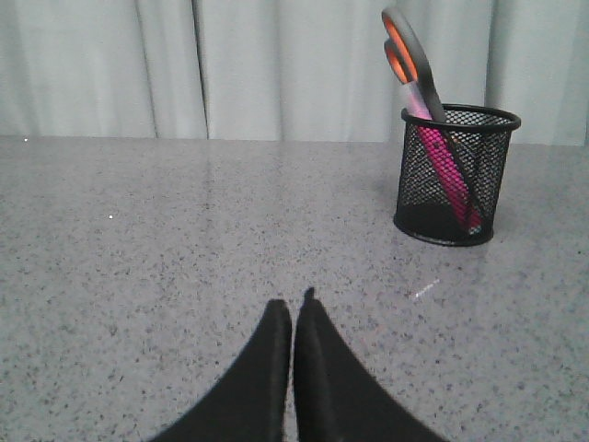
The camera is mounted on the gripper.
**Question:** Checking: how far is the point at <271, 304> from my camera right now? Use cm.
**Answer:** Approximately 10.9 centimeters.

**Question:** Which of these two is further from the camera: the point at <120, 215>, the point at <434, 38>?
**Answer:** The point at <434, 38>.

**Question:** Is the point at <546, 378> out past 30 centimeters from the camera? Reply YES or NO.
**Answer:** NO.

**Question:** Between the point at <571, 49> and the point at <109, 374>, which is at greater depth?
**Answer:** The point at <571, 49>.

